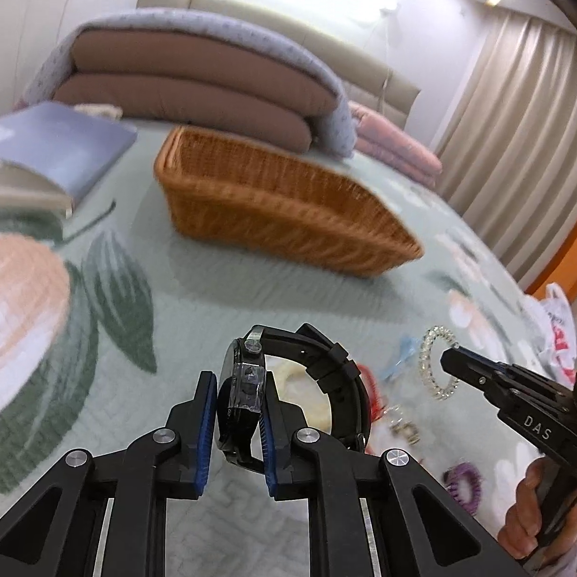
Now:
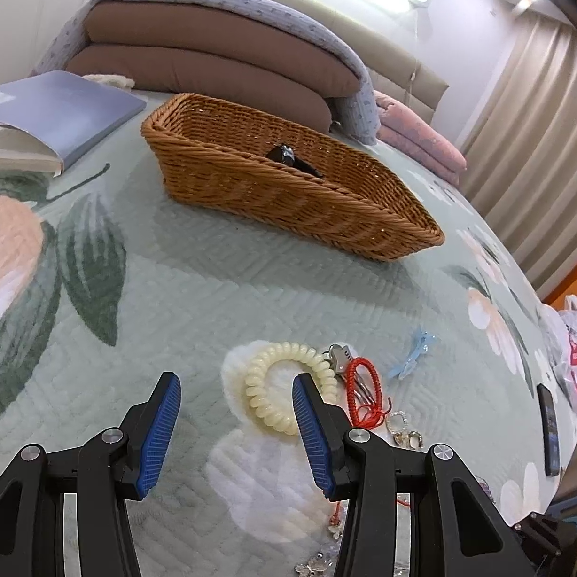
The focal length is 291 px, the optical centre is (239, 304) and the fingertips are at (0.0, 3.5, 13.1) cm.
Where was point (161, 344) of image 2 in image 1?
[195, 367]
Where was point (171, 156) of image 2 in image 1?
[184, 200]
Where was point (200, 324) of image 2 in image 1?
[224, 348]
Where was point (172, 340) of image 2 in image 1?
[204, 364]
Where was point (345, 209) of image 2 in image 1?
[335, 237]
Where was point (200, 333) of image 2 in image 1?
[226, 356]
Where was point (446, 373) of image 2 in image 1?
[433, 371]
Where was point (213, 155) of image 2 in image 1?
[222, 199]
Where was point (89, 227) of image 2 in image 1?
[112, 266]
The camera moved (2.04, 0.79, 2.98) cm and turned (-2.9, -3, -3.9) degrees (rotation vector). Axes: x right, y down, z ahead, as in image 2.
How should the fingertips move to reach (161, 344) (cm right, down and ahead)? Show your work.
In image 1: (195, 367)
Lens distortion: small
With the camera's turn undone = (195, 367) rotated by (2.9, 3, 3.9) degrees = (207, 349)
Parallax in x = 207 - 161 = 46 px
Pixels from centre = 207 - 239 = -32 px
Depth = (focal length * move right - pixels from centre * move ahead) / parallax = (291 * 2.04 - (-32) * 2.98) / 46 = (593.64 - (-95.36)) / 46 = 689 / 46 = 15.0 cm
Right of the camera = (x - centre x) * depth / focal length = (161 - 239) * 15.0 / 291 = -4.0 cm
Down from the camera = (y - centre y) * depth / focal length = (344 - 304) * 15.0 / 291 = 2.1 cm
Offset = (right, down, depth) - fingertips = (-4.0, 2.1, 15.0) - (0.0, 3.5, 13.1) = (-4.0, -1.4, 1.9) cm
Between the fingers? no
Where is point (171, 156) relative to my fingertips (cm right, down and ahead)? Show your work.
In image 1: (184, 200)
Lens distortion: too large to triangulate
Depth: about 17.4 cm
Right of the camera: about -4.6 cm
Down from the camera: about -9.9 cm
Offset = (right, down, depth) - fingertips = (-4.6, -9.9, 17.4) - (0.0, 3.5, 13.1) = (-4.6, -13.4, 4.3) cm
Between the fingers? no
